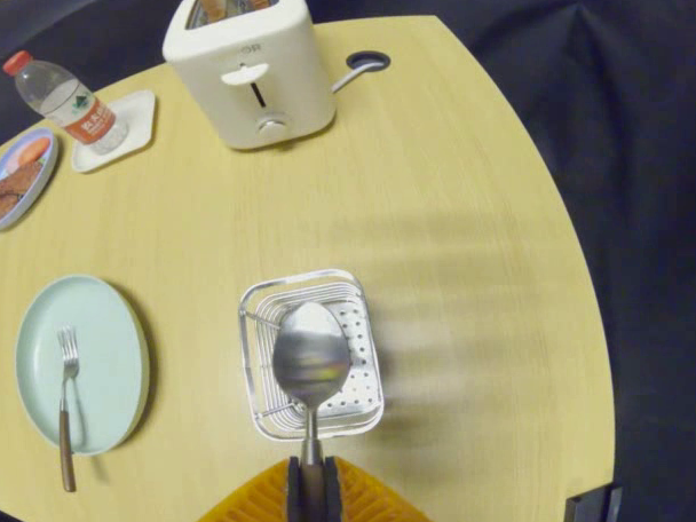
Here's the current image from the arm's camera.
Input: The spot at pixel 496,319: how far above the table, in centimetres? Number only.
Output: 0.0
